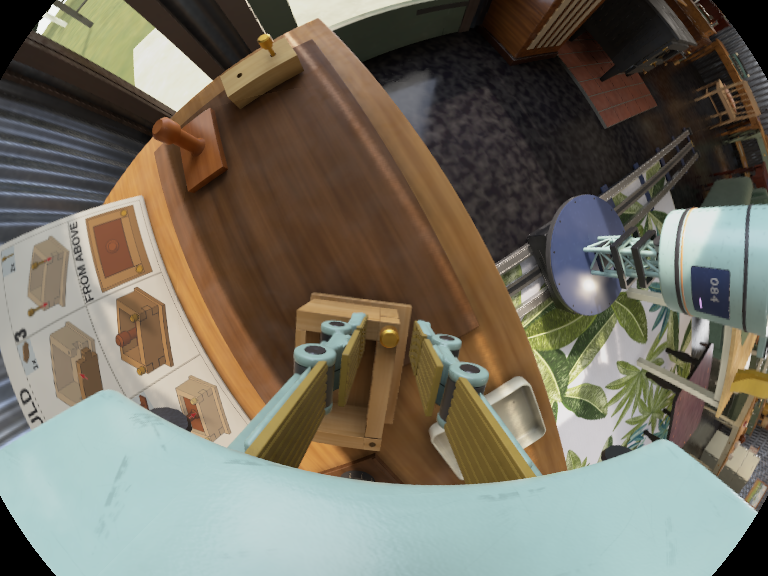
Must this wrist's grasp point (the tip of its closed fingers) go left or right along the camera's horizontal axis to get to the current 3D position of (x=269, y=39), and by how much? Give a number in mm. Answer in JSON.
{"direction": "left", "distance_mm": 136}

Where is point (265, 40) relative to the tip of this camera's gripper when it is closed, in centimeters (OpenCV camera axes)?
(-13.9, -32.6, -1.3)

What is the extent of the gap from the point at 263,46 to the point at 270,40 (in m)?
0.011

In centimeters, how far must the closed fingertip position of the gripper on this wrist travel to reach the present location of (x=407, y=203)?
16.2

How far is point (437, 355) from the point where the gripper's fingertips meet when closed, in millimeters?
61

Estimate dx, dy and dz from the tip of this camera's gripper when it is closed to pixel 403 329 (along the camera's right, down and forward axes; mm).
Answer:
(18, 3, 92)

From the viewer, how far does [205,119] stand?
24.8cm

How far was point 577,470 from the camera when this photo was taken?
26 millimetres

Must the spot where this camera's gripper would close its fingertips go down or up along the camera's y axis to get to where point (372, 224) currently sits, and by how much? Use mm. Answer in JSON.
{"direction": "up", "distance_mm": 113}

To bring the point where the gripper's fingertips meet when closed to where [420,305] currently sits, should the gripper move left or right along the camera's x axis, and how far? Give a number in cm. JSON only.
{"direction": "right", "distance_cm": 3.7}

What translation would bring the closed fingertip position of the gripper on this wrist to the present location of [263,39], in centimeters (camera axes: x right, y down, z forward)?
(-14.1, -32.7, -1.4)

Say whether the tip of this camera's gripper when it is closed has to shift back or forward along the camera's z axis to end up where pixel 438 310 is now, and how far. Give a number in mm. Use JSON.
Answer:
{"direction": "forward", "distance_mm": 99}

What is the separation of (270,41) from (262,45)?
10 millimetres

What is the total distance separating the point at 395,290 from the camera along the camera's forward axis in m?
0.292

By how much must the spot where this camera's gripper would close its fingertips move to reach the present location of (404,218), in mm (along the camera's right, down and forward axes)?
(19, -119, 86)

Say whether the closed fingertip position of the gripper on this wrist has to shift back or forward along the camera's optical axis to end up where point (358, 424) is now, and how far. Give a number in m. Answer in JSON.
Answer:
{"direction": "forward", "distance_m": 0.067}

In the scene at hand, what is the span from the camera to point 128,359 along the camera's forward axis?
21.4 cm

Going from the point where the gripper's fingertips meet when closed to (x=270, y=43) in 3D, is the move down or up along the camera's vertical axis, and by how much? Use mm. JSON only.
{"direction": "up", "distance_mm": 329}

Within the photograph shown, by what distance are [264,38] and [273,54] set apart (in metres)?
0.034

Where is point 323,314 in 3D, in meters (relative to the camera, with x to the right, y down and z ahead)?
(-0.053, 0.023, 0.224)
